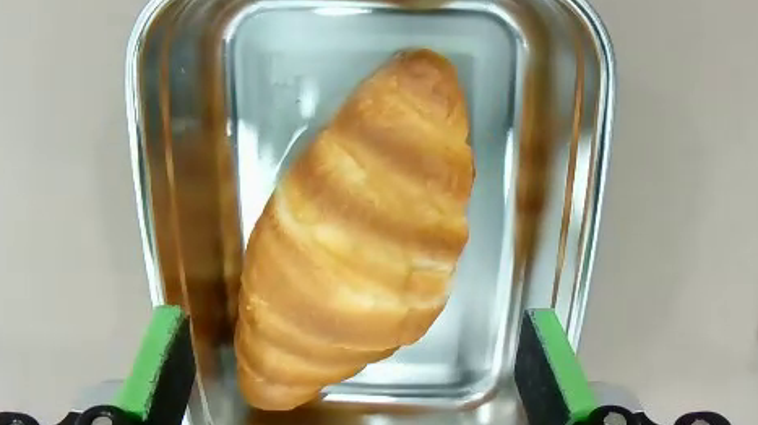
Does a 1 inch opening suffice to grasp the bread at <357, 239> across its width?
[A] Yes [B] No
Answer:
[B]
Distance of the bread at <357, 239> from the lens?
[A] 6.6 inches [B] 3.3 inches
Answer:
[A]
